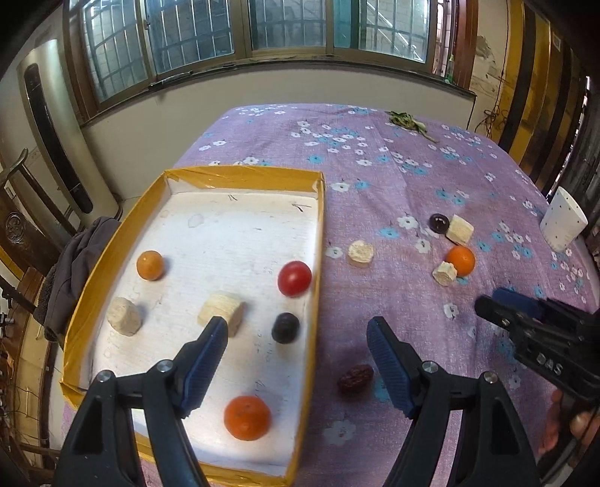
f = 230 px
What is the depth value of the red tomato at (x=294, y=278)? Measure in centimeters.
19.4 cm

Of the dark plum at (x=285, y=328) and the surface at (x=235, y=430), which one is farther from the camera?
The dark plum at (x=285, y=328)

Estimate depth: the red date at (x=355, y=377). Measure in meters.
0.154 m

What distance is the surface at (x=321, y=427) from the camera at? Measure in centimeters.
14.0 cm

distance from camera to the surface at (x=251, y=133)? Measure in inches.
16.8 in

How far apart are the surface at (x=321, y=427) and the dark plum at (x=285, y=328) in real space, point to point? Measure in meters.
0.086 m

